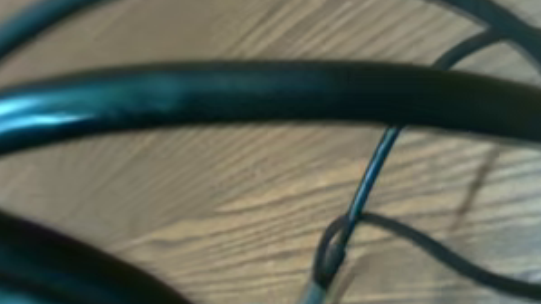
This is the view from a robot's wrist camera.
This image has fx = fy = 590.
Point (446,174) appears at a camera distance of 26.3 cm.
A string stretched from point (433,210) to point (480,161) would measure 3.2 cm.
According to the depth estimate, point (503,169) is 24.2 cm from the camera.
